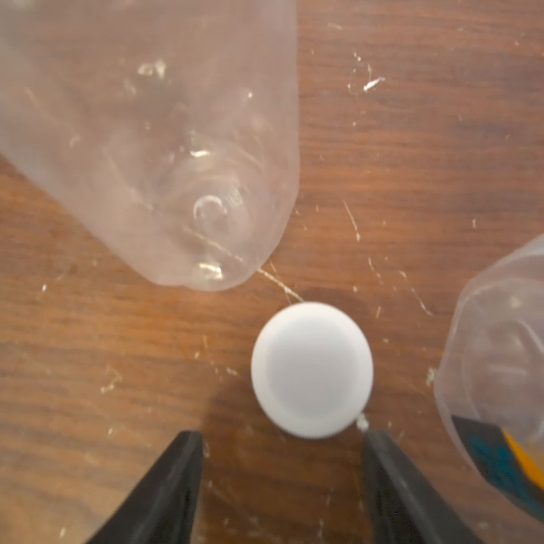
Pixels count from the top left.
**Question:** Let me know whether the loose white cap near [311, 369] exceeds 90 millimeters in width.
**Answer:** nope

